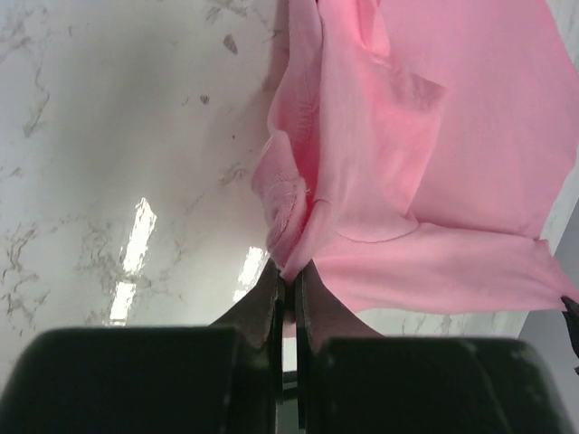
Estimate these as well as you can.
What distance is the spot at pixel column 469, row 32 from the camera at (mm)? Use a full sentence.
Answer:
From where the picture was taken, the spot at pixel column 469, row 32 is about 319 mm away.
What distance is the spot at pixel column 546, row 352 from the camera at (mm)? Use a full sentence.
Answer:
From where the picture was taken, the spot at pixel column 546, row 352 is about 725 mm away.
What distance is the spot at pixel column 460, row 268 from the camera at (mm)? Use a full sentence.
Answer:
From where the picture was taken, the spot at pixel column 460, row 268 is about 385 mm away.
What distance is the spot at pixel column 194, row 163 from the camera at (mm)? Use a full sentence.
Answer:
From where the picture was taken, the spot at pixel column 194, row 163 is about 203 mm away.
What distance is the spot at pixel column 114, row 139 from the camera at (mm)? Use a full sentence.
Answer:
From where the picture was taken, the spot at pixel column 114, row 139 is about 175 mm away.
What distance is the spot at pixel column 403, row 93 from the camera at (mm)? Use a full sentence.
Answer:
From where the picture was taken, the spot at pixel column 403, row 93 is about 270 mm away.
